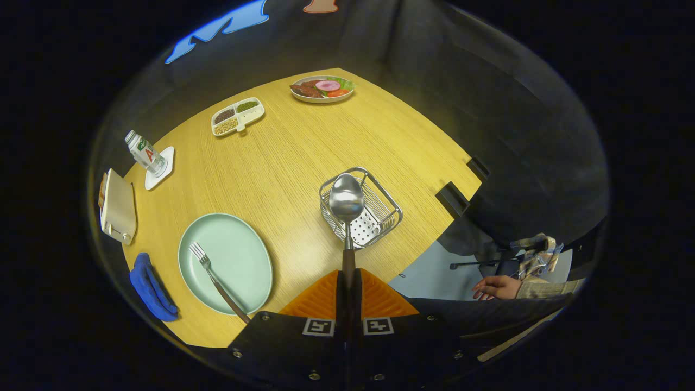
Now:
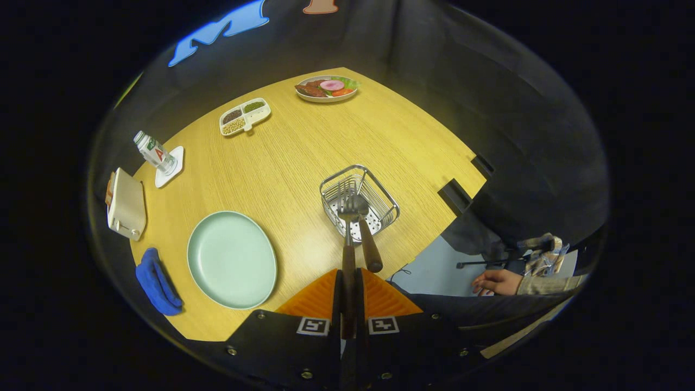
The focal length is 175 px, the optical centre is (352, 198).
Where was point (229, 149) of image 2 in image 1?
[221, 150]
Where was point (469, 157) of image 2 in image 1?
[465, 159]
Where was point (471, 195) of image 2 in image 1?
[468, 198]
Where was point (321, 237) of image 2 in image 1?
[318, 241]
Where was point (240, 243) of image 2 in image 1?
[235, 249]
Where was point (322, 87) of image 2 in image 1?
[317, 88]
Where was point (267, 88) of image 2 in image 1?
[262, 88]
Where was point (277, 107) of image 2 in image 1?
[271, 107]
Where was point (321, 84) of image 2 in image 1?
[317, 85]
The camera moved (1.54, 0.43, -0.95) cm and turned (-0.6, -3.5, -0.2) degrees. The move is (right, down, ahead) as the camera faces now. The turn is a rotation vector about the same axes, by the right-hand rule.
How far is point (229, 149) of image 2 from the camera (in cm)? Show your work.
In image 1: (221, 150)
Lens distortion: too large to triangulate
Depth ~ 34.7 cm
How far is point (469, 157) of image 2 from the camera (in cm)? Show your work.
In image 1: (465, 159)
Lens distortion: too large to triangulate
Depth ~ 40.1 cm
